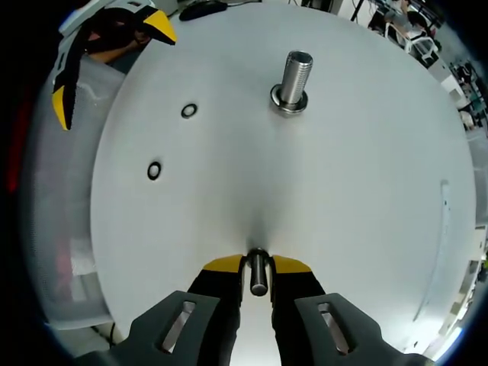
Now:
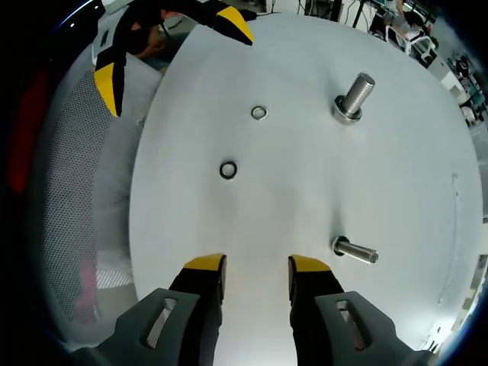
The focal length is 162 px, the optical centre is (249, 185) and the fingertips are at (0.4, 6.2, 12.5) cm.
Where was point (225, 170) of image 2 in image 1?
[151, 171]
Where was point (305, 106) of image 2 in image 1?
[239, 99]
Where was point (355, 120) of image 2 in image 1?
[298, 110]
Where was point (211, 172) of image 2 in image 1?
[140, 173]
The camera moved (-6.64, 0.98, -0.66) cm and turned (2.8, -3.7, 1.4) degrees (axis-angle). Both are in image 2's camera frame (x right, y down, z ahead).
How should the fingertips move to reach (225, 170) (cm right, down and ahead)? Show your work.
Match in image 1: (151, 171)
Lens distortion: too large to triangulate
Depth ≈ 15.8 cm
Right of the camera = (x − centre x) × depth ÷ focal length = (225 − 249) × 15.8 ÷ 162 = -2.3 cm
Down from the camera = (y − centre y) × depth ÷ focal length = (170 − 185) × 15.8 ÷ 162 = -1.5 cm
Offset = (right, down, depth) − fingertips = (-2.3, -1.5, 15.8) − (0.4, 6.2, 12.5) = (-2.7, -7.7, 3.3) cm
Would the fingertips close on that exact spot? no
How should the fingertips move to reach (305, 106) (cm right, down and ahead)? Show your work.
Match in image 1: (239, 99)
Lens distortion: too large to triangulate
Depth ≈ 16.4 cm
Right of the camera ≈ 6.5 cm
Down from the camera ≈ -9.2 cm
Offset = (right, down, depth) − fingertips = (6.5, -9.2, 16.4) − (0.4, 6.2, 12.5) = (6.1, -15.4, 3.9) cm
Would the fingertips close on that exact spot? no
